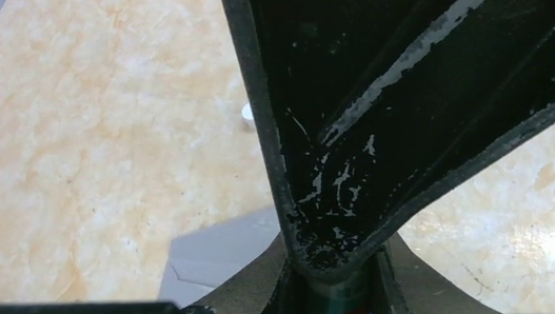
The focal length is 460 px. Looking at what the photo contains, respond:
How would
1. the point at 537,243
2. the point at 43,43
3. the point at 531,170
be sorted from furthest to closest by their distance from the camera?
the point at 43,43 → the point at 531,170 → the point at 537,243

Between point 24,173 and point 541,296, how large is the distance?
0.511 metres

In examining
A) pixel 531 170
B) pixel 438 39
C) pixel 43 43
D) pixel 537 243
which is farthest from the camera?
pixel 43 43

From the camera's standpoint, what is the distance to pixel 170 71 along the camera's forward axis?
52.6cm

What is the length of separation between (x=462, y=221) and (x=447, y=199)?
0.078 feet

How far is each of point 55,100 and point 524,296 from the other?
1.707ft

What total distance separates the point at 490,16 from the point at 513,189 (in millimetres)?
355

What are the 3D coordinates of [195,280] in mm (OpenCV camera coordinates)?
(-70, 109, 409)

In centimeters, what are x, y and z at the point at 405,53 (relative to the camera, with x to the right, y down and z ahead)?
(2.0, -1.6, 6.9)

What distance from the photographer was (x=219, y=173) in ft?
1.484

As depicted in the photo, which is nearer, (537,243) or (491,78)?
(491,78)

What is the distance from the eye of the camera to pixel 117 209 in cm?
46.3

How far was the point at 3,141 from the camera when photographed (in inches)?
21.22

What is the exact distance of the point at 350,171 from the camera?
3.30 inches

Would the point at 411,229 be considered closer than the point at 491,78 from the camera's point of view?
No

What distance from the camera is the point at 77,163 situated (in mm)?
500

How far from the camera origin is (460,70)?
7.1 cm

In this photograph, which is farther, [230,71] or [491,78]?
[230,71]

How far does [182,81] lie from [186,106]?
1.34 inches

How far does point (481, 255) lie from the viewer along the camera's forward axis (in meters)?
0.356

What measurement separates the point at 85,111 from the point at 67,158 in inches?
2.26

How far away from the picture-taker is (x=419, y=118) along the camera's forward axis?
0.076m

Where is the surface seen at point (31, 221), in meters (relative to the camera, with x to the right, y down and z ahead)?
(-0.241, 0.064, 0.482)
